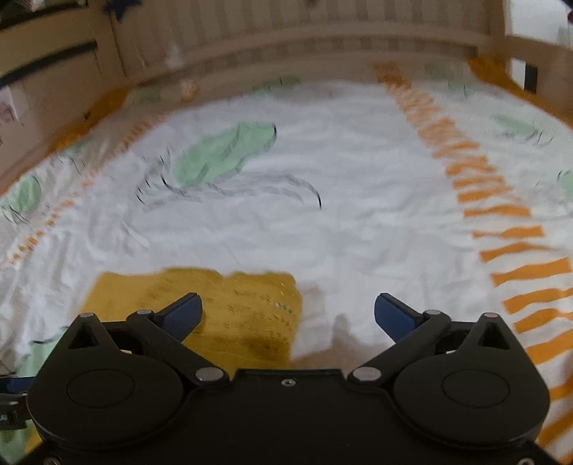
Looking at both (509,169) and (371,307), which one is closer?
(371,307)

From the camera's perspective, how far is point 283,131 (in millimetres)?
507

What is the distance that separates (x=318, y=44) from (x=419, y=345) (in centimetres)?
126.4

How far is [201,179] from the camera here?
1.436 feet

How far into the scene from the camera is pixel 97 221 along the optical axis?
1.290 feet

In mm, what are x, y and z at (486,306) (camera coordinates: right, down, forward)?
(152, 56, 162)

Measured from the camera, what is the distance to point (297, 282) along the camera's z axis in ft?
0.733

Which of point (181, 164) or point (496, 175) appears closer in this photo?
point (496, 175)

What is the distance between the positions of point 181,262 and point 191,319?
17.7cm

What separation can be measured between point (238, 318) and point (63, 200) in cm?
70.9

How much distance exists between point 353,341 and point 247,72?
1194 mm

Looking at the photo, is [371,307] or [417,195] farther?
[417,195]

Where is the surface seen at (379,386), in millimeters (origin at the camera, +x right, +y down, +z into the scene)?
(20, 34, 51)

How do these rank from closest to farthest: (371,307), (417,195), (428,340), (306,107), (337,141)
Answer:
(428,340) < (371,307) < (417,195) < (337,141) < (306,107)

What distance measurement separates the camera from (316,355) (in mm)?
168

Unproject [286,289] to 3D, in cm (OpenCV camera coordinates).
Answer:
(-0.3, 3.8, 18.4)

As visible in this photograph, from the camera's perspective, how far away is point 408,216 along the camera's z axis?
26.2 centimetres

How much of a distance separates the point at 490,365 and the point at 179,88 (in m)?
1.399

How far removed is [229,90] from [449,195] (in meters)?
1.026

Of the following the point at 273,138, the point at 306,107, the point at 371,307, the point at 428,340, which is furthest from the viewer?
the point at 306,107

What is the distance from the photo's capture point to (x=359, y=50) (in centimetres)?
94.9

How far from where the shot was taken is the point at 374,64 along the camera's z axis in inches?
35.62

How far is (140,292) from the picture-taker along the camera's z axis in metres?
0.214
